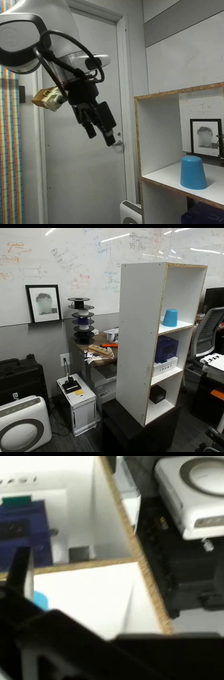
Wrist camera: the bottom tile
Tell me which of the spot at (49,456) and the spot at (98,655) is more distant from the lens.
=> the spot at (49,456)
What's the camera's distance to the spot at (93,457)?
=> It's about 68.7 centimetres away.
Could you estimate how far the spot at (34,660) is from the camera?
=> The depth is 9.2 centimetres.
